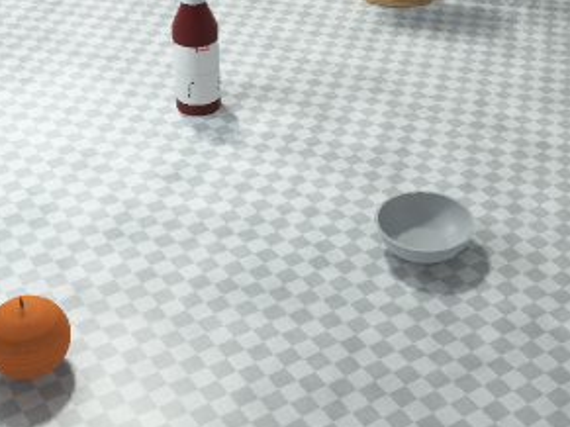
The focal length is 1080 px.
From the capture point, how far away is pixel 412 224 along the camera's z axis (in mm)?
1058

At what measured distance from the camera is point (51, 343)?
0.880 meters

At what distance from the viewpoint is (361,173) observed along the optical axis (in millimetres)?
1140

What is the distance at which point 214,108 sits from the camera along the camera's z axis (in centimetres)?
123.5

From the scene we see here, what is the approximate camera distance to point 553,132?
3.948ft

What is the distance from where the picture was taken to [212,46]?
3.894 ft

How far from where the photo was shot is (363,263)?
1.021 meters

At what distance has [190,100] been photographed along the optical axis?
1219 millimetres
